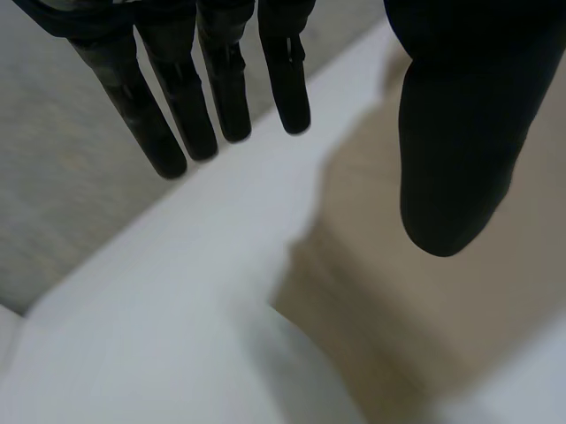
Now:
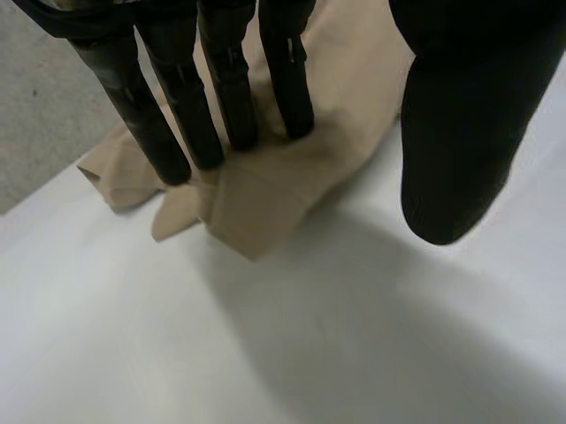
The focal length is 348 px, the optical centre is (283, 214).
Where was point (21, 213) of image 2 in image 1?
[132, 242]
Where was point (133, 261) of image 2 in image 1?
[234, 279]
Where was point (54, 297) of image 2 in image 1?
[178, 304]
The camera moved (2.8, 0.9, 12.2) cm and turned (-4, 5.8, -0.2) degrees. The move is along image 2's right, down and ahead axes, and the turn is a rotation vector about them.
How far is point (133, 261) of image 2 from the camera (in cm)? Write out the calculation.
Same point in image 1: (234, 279)
Lens distortion: small
Without the rotation = (234, 279) rotated by (4, -5.8, 0.2) degrees = (198, 255)
Parallax in x = 198 − 133 = 65 px
Pixels from centre = 198 − 283 = -85 px
Depth = (focal length × move right − pixels from centre × move ahead) ÷ parallax = (348 × 2.8 − (-85) × 12.2) ÷ 65 = (974.4 − (-1037)) ÷ 65 = 2011.4 ÷ 65 = 30.9 cm
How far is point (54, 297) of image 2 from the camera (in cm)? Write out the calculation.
Same point in image 1: (178, 304)
Lens distortion: small
Without the rotation = (178, 304) rotated by (4, -5.8, 0.2) degrees = (140, 281)
Parallax in x = 140 − 54 = 86 px
Pixels from centre = 140 − 283 = -143 px
Depth = (focal length × move right − pixels from centre × move ahead) ÷ parallax = (348 × 2.8 − (-143) × 12.2) ÷ 86 = (974.4 − (-1744.6)) ÷ 86 = 2719 ÷ 86 = 31.6 cm
